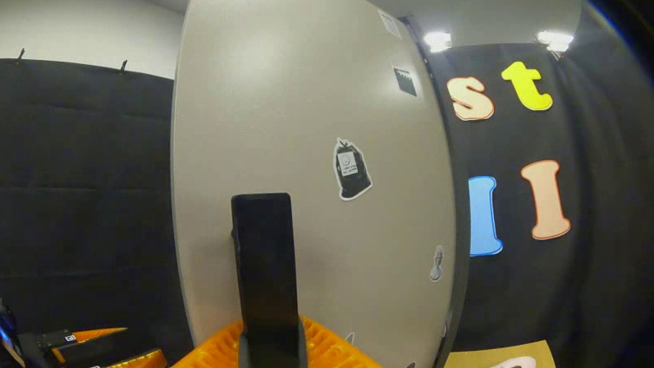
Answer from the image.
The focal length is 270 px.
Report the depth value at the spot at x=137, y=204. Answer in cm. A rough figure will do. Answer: 61 centimeters.
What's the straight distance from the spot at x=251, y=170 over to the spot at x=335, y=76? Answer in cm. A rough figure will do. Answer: 13 centimeters.
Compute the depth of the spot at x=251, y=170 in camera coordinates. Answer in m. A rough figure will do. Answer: 0.15 meters.
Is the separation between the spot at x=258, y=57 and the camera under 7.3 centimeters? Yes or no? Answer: No.
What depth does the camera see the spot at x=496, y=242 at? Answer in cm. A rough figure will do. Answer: 70 centimeters.
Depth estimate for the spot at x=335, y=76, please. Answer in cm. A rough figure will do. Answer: 22 centimeters.
